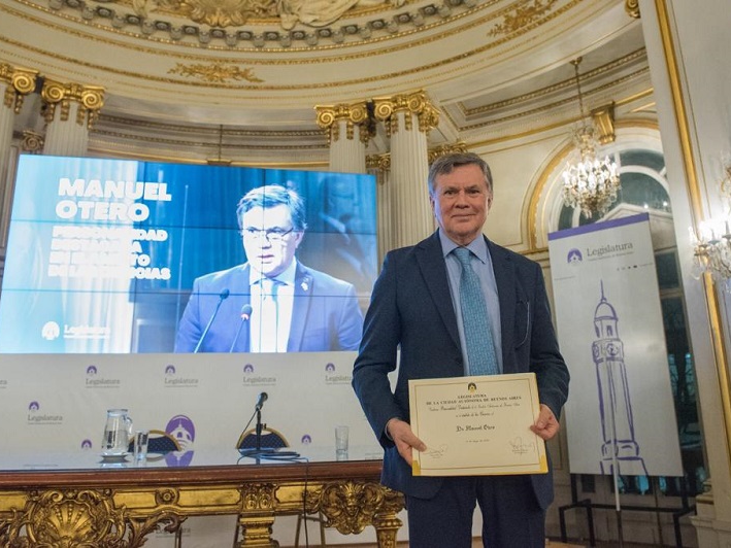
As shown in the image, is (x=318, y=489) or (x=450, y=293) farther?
(x=318, y=489)

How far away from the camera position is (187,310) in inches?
235

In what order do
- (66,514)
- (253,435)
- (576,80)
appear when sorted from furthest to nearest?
(576,80) → (253,435) → (66,514)

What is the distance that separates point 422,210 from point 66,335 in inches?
160

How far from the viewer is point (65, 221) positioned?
5915 millimetres

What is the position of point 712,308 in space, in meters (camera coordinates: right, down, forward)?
(2.42, 0.24, 3.97)

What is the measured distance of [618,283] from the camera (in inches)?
226

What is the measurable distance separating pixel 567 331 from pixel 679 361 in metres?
1.27

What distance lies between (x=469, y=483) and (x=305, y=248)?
17.2ft

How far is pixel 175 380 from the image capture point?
17.1ft

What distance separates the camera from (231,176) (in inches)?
252

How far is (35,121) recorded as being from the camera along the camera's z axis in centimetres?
739

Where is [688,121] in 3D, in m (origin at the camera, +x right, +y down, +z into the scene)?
(2.43, -1.15, 4.30)

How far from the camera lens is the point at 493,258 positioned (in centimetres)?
147

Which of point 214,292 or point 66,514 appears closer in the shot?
point 66,514

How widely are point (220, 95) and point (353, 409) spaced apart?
457 centimetres

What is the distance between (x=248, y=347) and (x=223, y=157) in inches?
147

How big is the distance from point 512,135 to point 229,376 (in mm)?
5142

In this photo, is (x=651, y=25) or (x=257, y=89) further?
(x=257, y=89)

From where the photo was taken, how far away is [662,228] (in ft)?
21.4

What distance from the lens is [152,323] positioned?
19.3ft

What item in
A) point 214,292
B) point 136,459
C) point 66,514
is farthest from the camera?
point 214,292

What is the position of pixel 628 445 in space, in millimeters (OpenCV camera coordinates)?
(2461, 1607, 5339)
